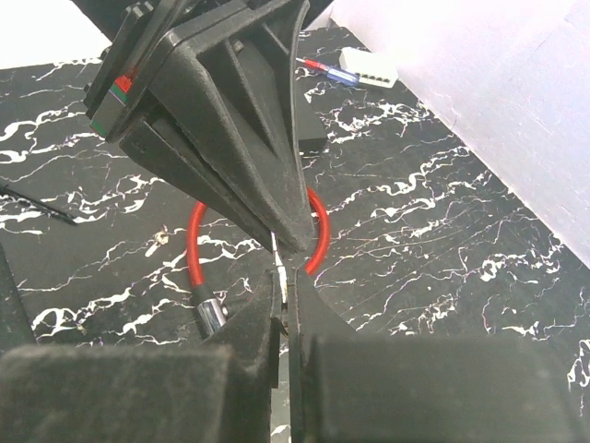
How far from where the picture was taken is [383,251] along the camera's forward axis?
0.531 metres

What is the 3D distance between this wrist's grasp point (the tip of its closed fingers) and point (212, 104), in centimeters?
6.3

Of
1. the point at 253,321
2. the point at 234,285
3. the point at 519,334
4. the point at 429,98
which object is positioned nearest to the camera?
the point at 253,321

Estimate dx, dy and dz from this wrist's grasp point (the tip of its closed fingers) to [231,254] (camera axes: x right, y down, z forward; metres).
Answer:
(-0.065, 0.019, 0.317)

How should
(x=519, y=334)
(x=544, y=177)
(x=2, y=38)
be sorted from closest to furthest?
1. (x=519, y=334)
2. (x=2, y=38)
3. (x=544, y=177)

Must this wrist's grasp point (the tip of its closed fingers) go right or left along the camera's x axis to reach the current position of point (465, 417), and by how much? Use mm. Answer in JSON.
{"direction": "right", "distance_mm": 22}

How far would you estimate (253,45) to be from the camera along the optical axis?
16.7 centimetres

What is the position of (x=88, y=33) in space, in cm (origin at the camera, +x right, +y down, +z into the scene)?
(-31.5, -28.7, 60.7)

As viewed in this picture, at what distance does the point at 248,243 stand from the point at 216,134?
35.5 centimetres

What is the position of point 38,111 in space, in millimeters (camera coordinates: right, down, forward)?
(-331, -142, 509)

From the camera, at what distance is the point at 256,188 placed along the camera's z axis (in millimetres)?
142

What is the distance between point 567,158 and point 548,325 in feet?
0.846

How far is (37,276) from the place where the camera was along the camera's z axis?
1.287 ft

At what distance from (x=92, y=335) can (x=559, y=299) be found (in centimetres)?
60.2

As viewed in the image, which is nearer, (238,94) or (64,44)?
(238,94)

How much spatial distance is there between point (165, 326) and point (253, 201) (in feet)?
0.984

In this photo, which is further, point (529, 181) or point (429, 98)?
point (429, 98)

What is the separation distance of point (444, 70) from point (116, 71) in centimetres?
70.7

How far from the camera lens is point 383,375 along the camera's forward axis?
0.032 meters

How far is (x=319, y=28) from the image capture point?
821mm

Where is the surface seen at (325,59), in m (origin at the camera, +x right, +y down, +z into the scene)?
(0.059, -0.306, 0.760)

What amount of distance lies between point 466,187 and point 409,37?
12.36 inches

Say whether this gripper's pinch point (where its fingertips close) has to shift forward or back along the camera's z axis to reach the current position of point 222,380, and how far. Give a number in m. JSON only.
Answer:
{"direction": "back", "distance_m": 0.109}

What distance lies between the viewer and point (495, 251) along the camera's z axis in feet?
1.931

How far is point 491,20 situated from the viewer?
630 mm

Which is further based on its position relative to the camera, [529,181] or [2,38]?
[529,181]

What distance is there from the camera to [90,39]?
611mm
